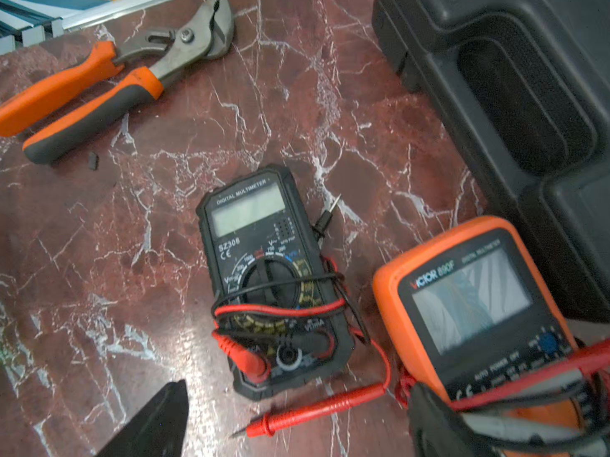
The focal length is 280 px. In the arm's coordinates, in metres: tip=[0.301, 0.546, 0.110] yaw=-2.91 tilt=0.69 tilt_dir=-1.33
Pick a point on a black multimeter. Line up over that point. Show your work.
Black multimeter: pixel (272, 284)
Where the gripper would land: (295, 367)
Offset right in the image ≈ -0.014 m
Offset up in the image ≈ 0.038 m
Image right, in the arm's axes = (cos(yaw), sin(yaw)) = (cos(-2.91), sin(-2.91)) = (-0.973, -0.230)
Image up, in the arm's axes = (-sin(yaw), cos(yaw)) = (0.230, -0.973)
Move = offset right · image right + offset up · image up = -0.014 · (-0.973, -0.230) + 0.038 · (0.230, -0.973) = (0.022, -0.034) m
New position = tip + move = (0.301, 0.546) + (0.022, -0.034) = (0.323, 0.512) m
Distance to move = √(0.022² + (-0.034)²) = 0.040 m
Lined up before moving (within 0.02 m)? 0.040 ≥ 0.02, so no
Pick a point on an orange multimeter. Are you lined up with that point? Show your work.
Orange multimeter: pixel (463, 300)
Where the gripper would land: (295, 367)
Offset right in the image ≈ 0.085 m
Offset up in the image ≈ 0.030 m
Image right, in the arm's axes = (cos(yaw), sin(yaw)) = (cos(-2.91), sin(-2.91)) = (-0.973, -0.230)
Image up, in the arm's axes = (-sin(yaw), cos(yaw)) = (0.230, -0.973)
Move = offset right · image right + offset up · image up = 0.085 · (-0.973, -0.230) + 0.030 · (0.230, -0.973) = (-0.076, -0.049) m
New position = tip + move = (0.301, 0.546) + (-0.076, -0.049) = (0.225, 0.497) m
Distance to move = √((-0.076)² + (-0.049)²) = 0.090 m
Lined up (within 0.02 m)? 0.090 ≥ 0.02, so no
